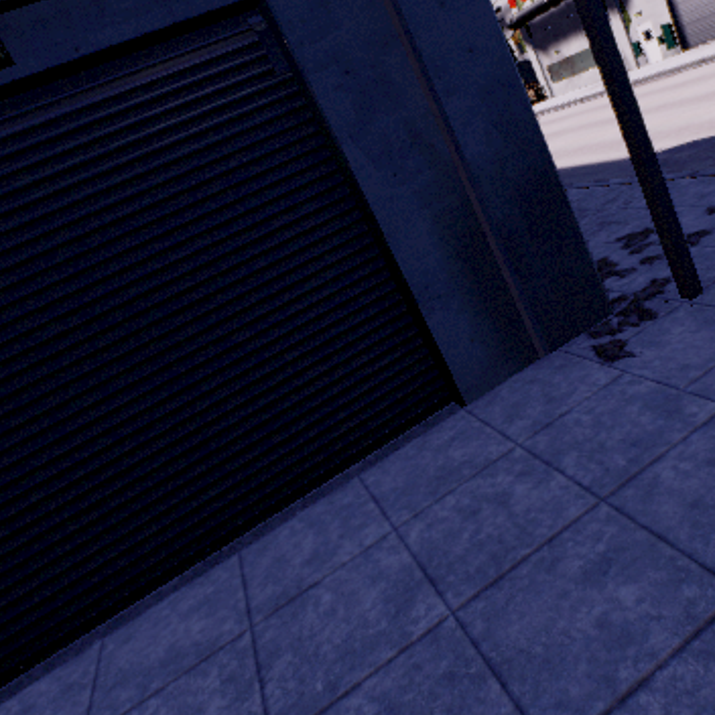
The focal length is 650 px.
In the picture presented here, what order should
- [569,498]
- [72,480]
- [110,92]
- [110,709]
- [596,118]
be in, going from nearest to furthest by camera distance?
[569,498], [110,709], [110,92], [72,480], [596,118]

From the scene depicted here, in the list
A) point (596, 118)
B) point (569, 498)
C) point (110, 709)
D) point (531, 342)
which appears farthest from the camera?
point (596, 118)

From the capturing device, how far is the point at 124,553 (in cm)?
680

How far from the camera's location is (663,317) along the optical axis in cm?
630

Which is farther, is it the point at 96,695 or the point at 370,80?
the point at 370,80

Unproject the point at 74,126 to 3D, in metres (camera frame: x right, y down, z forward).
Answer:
(-2.39, -2.03, 5.97)

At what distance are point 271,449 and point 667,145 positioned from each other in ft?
43.3

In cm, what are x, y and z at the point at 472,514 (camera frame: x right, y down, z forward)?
(92, 120, 508)

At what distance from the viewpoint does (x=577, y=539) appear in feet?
13.9

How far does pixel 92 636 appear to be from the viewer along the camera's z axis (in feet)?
22.1

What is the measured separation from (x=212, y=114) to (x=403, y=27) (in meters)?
1.97

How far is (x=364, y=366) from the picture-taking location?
276 inches

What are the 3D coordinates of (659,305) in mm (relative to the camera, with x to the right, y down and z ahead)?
(3285, -558, 6591)

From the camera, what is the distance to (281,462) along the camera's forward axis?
6988 mm

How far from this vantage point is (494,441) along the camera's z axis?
586 centimetres

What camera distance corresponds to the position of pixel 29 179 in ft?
19.6

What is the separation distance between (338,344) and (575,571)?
141 inches

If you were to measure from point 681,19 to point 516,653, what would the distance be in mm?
41349

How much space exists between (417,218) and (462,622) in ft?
12.6

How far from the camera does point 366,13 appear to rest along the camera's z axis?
5.98 m

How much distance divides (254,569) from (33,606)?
2122 mm

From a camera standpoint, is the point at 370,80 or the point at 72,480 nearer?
the point at 370,80

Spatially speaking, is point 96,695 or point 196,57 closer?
point 96,695
